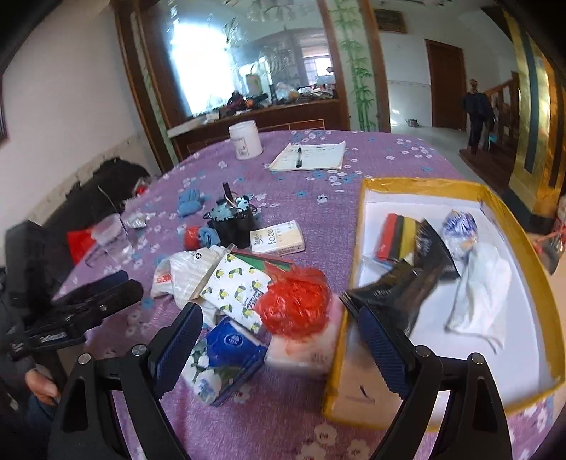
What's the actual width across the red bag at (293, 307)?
5.1 cm
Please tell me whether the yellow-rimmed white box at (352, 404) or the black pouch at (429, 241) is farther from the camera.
the black pouch
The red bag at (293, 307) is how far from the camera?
15.2 cm
